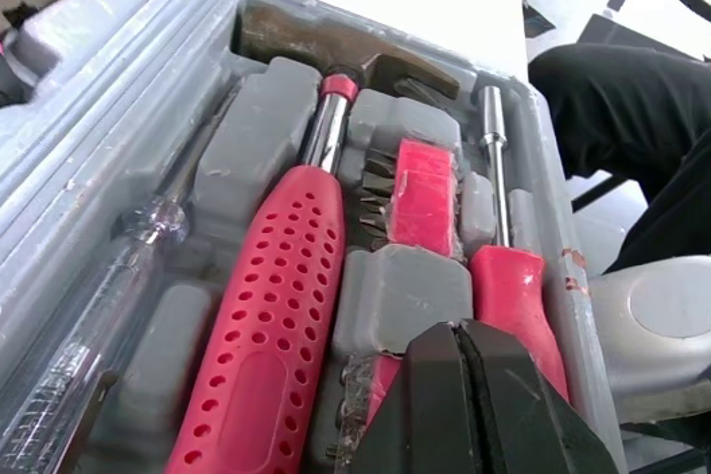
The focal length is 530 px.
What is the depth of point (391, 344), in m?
0.10
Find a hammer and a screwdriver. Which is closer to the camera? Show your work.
Hammer: pixel (331, 47), depth ~ 16.9 cm
Screwdriver: pixel (505, 272), depth ~ 12.6 cm
Compare the depths: 12.6 < 16.9
Closer: screwdriver
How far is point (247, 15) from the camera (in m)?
0.17
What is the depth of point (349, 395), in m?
0.10
